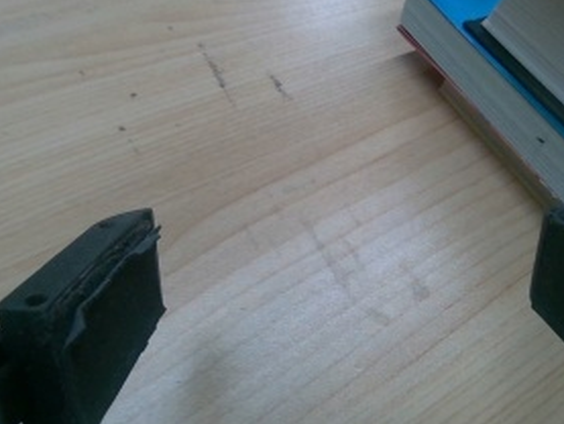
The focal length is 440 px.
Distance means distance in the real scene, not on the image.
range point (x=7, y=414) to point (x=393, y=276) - 11.2 cm
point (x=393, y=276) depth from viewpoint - 14.6 cm
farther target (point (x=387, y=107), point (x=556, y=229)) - point (x=387, y=107)
